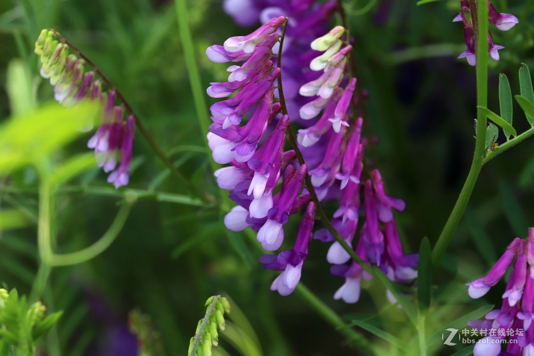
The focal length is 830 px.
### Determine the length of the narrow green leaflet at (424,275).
14 millimetres

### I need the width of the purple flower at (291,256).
7 millimetres

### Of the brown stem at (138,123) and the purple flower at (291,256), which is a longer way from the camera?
the brown stem

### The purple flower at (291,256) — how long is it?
17 millimetres

